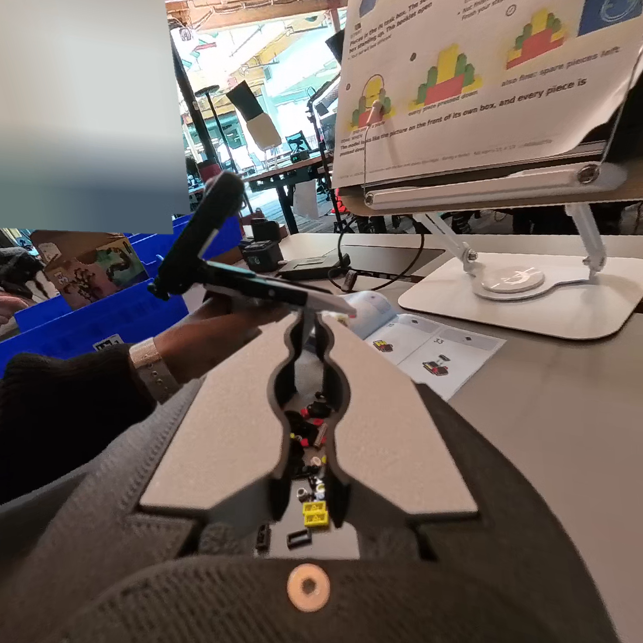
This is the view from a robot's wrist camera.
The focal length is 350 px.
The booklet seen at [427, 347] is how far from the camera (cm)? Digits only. 35.8
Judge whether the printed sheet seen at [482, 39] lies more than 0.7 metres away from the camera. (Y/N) N
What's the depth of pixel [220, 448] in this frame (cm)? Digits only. 7.3
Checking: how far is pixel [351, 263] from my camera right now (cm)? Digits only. 65.6
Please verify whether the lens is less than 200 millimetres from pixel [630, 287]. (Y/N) N
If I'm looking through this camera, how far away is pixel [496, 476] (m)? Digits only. 0.069
